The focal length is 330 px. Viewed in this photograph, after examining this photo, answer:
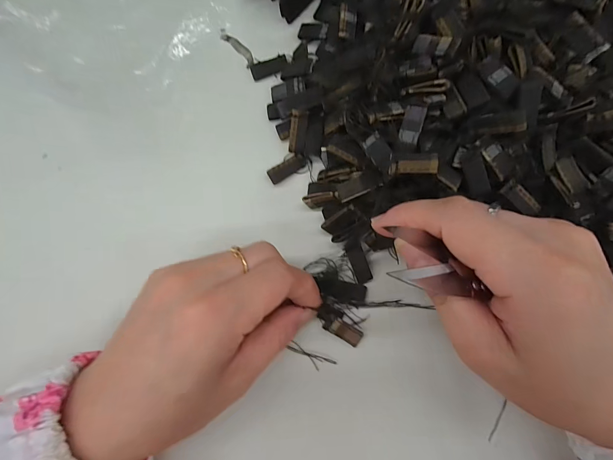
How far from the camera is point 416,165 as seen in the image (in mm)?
160

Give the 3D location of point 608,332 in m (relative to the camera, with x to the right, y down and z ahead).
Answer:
(0.097, 0.033, 0.105)

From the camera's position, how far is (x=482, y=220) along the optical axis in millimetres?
115

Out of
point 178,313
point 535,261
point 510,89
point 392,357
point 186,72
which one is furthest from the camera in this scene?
point 186,72

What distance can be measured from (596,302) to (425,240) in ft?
0.179

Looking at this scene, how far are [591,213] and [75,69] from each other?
1.069 feet

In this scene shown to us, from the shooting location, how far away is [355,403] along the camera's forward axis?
186 millimetres

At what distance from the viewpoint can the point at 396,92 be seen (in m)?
0.169

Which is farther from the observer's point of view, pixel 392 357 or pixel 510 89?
pixel 392 357

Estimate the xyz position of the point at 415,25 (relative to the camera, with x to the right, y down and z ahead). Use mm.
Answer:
(58, -107, 171)

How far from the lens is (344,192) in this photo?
17.3cm

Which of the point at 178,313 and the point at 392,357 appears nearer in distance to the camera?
the point at 178,313

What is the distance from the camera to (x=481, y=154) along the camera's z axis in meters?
0.163

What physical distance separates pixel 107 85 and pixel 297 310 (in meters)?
0.191

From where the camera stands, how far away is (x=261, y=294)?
0.140m

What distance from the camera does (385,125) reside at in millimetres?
169

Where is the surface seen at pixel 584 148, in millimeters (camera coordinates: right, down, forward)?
(139, -40, 162)

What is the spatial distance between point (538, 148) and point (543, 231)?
2.65 inches

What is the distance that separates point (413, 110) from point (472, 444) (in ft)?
0.585

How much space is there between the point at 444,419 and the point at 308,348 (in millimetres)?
83

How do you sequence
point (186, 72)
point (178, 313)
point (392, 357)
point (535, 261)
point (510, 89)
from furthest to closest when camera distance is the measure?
1. point (186, 72)
2. point (392, 357)
3. point (510, 89)
4. point (178, 313)
5. point (535, 261)

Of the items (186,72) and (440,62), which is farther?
(186,72)

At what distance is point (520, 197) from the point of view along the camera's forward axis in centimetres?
16.8
